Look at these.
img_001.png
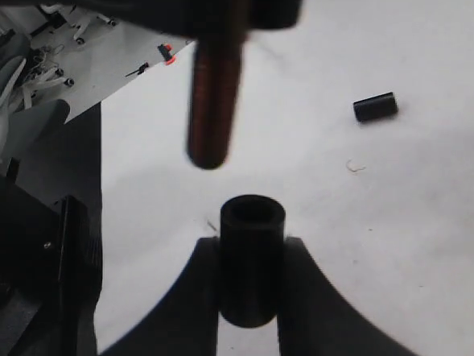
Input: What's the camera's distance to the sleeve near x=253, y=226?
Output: 100 mm
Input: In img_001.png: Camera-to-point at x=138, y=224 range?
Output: 400 mm
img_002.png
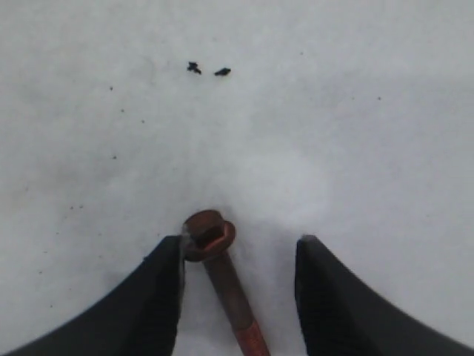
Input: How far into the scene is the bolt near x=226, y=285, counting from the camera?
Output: 136 mm
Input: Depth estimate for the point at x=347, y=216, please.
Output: 140 mm
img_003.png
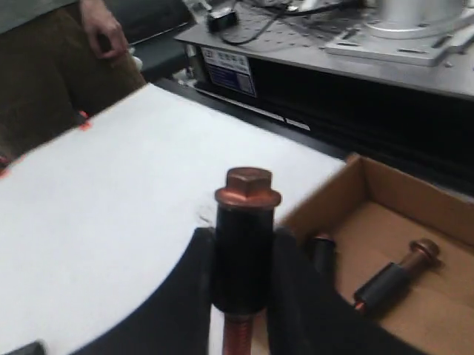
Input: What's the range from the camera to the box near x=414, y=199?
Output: 264 mm
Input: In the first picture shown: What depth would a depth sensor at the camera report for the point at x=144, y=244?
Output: 378 mm
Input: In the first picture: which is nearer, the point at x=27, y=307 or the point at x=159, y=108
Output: the point at x=27, y=307
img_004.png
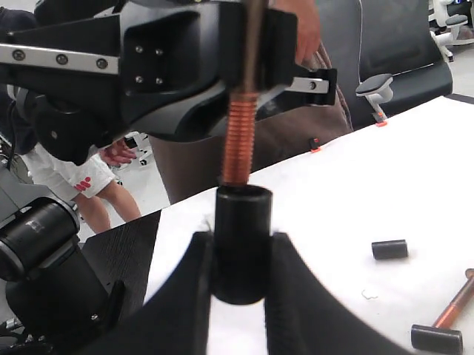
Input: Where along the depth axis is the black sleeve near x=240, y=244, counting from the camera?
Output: 102 mm
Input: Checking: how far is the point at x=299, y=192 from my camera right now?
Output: 586 mm
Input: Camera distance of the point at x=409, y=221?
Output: 429 mm
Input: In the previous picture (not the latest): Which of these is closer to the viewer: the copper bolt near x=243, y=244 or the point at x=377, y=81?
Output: the copper bolt near x=243, y=244
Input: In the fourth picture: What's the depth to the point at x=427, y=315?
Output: 309 mm
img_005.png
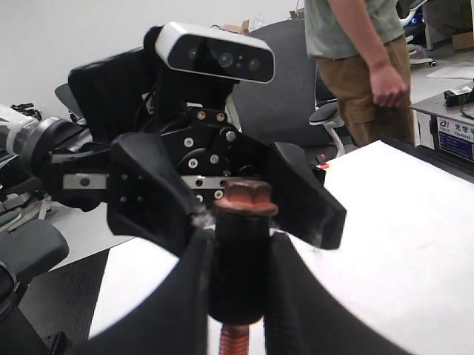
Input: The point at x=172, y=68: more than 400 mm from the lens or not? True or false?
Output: false
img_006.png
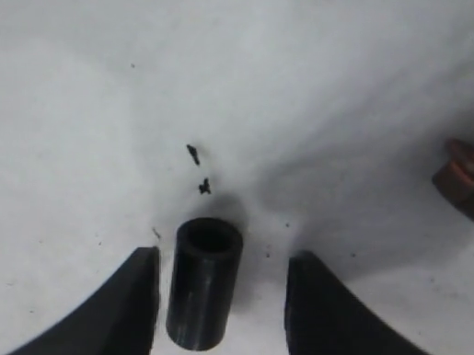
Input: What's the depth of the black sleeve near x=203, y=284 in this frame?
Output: 116 mm
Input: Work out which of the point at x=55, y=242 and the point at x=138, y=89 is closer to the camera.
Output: the point at x=138, y=89
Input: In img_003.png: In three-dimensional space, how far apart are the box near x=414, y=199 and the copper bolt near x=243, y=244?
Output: 204 mm
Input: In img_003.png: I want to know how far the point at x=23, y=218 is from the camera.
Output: 418 mm
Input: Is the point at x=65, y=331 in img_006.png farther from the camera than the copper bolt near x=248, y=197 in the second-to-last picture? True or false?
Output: false
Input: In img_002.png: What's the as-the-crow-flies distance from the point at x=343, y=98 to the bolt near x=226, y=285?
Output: 80 mm
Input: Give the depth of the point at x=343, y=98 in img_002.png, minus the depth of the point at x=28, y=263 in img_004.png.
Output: -286 mm
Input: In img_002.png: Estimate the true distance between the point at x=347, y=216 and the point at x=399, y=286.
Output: 42 mm
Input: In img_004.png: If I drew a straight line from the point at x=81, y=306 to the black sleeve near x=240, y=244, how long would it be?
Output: 438 mm
